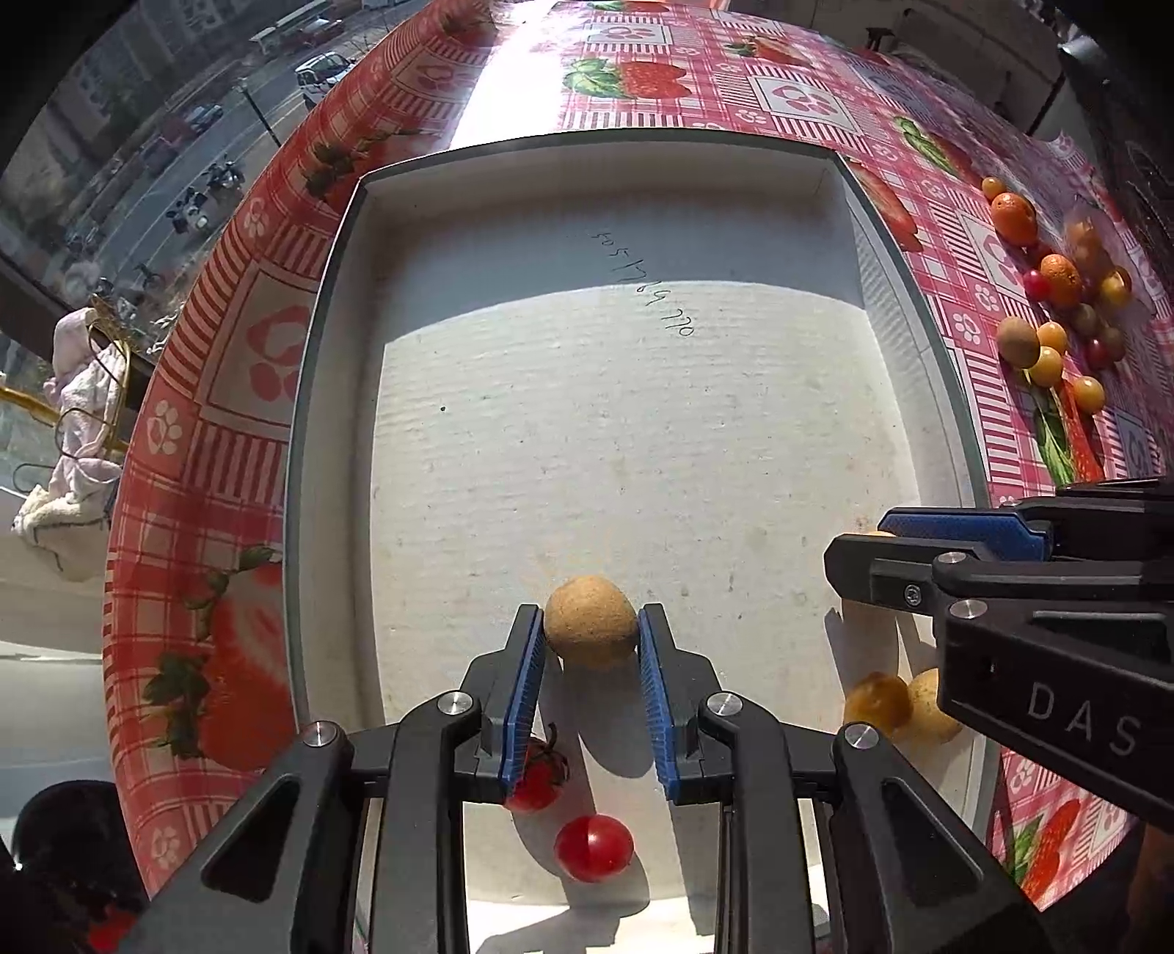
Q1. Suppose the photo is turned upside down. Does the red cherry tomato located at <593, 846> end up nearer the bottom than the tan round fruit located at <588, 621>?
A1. no

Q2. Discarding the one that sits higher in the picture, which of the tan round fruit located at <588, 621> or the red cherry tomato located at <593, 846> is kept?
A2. the red cherry tomato

